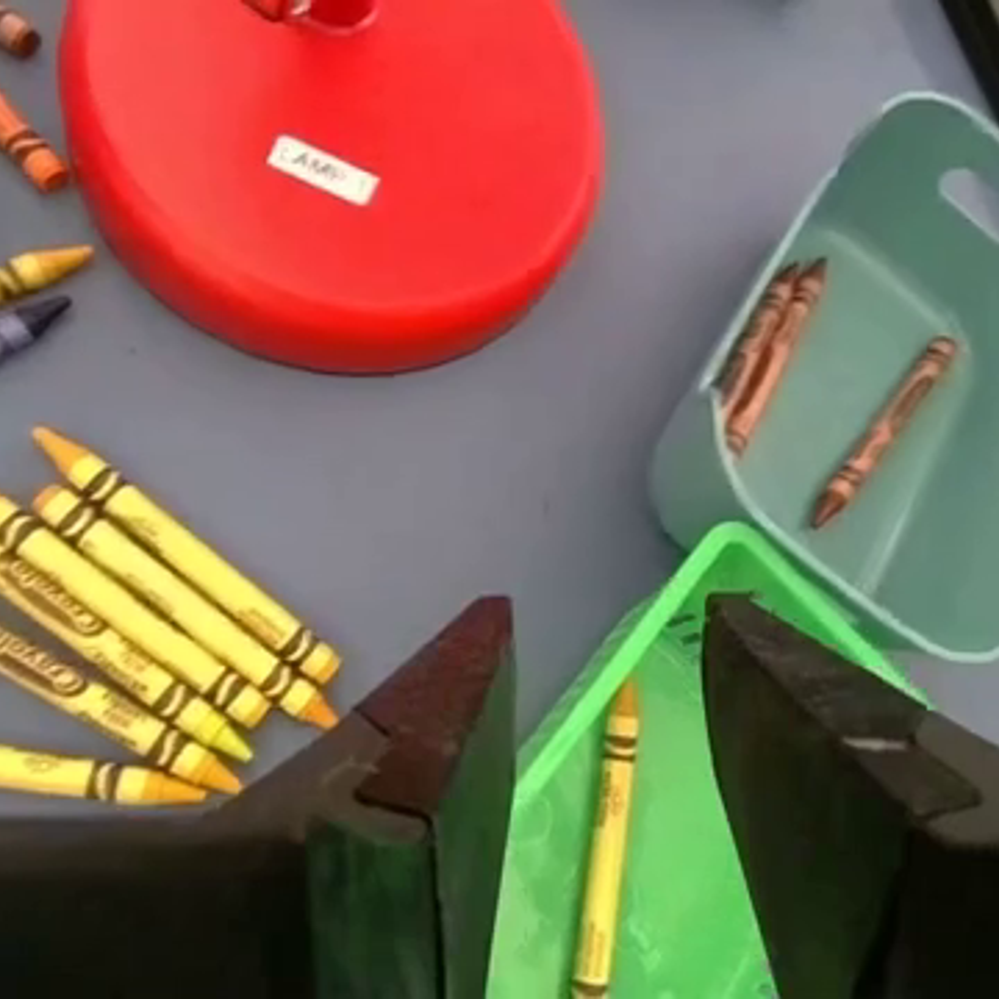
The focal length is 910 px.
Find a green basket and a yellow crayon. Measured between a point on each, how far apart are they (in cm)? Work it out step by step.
Green basket: at (689, 942), depth ≈ 24.2 cm
Yellow crayon: at (92, 475), depth ≈ 21.4 cm
Offset in the image plane ≈ 19.3 cm
Depth offset = 24.2 - 21.4 = 2.8 cm
Straight-line distance = sqrt(offset in the image plane^2 + depth offset^2) = sqrt(19.3^2 + 2.8^2) = 19.5 cm
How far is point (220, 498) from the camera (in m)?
0.23
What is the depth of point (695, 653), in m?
0.26
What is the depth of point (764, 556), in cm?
21.0
